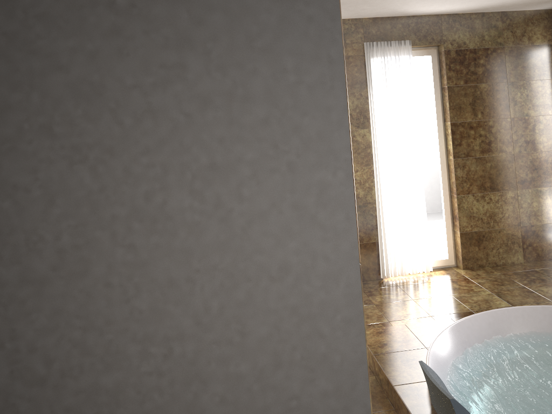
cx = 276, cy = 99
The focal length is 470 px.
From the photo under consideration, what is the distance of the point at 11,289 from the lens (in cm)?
48

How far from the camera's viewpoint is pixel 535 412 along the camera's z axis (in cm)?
226

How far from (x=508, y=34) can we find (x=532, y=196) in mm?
1625

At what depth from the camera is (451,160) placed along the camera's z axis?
4.58 meters

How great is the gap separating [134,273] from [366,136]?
4093mm

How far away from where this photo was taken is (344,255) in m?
0.52

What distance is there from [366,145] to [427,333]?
5.87ft

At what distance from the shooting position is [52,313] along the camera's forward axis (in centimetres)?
48

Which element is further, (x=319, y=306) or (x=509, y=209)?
(x=509, y=209)

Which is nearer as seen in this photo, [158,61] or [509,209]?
[158,61]

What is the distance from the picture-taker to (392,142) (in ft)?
14.6

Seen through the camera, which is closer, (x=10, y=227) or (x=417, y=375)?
(x=10, y=227)

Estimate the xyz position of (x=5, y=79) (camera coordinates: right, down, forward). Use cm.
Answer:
(-28, -2, 49)

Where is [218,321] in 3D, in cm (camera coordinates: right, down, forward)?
(-6, 24, 50)

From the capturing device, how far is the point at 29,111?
488 millimetres

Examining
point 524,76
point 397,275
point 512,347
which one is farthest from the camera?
point 524,76

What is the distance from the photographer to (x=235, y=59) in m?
0.52

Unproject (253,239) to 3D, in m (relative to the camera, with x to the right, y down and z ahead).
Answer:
(-0.02, 0.15, 0.51)

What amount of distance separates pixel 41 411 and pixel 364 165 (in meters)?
4.12

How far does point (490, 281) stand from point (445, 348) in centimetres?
167

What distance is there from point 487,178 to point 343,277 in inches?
180

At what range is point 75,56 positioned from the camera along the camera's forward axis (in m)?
0.50

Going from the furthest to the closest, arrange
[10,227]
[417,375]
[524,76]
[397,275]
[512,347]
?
1. [524,76]
2. [397,275]
3. [512,347]
4. [417,375]
5. [10,227]
